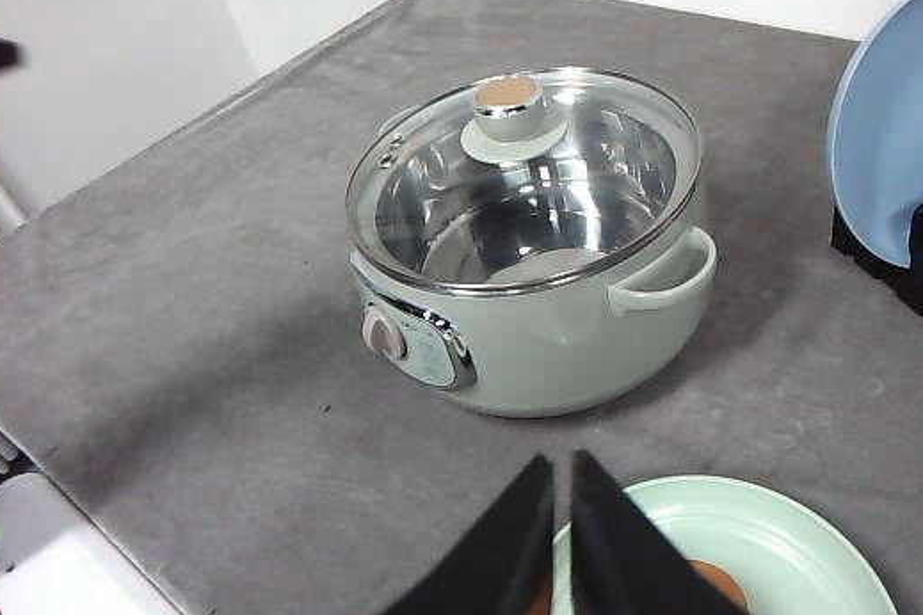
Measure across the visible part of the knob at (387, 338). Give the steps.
Real span ≈ 3.2 cm
Opposite edges: (362, 320), (404, 351)
Span in pixels = √((404 - 362)² + (351 - 320)²) = 52 px
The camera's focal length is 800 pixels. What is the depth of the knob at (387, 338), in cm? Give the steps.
Depth = focal length × real span / span in pixels = 800 × 3.2 / 52 = 49.2 cm
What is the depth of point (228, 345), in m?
0.659
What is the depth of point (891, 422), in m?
0.513
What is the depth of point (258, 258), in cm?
73.7
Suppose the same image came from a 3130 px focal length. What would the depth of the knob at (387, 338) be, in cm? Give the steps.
Depth = focal length × real span / span in pixels = 3130 × 3.2 / 52 = 192.6 cm
